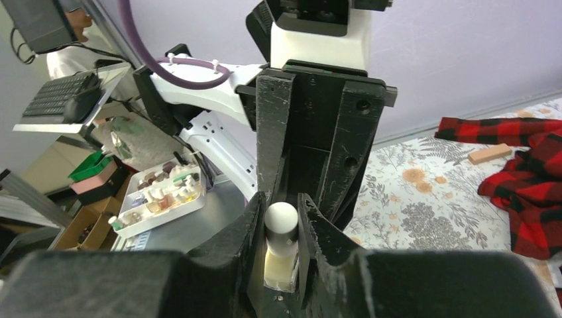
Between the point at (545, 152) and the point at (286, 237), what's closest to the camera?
the point at (286, 237)
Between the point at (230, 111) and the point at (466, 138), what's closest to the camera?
the point at (230, 111)
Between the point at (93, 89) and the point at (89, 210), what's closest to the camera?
the point at (93, 89)
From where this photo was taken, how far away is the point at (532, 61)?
0.696m
